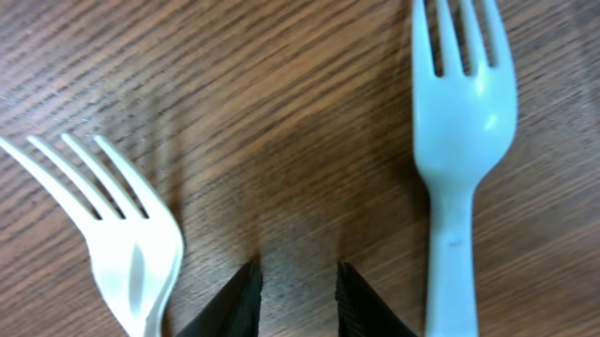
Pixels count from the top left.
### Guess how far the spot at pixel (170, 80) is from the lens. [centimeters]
7.5

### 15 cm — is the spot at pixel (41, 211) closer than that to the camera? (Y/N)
Y

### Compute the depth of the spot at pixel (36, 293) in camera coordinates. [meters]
0.094

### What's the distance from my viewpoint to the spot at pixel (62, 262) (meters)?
0.091

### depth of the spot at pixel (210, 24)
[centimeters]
7.1

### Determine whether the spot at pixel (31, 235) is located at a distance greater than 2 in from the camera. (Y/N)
Y

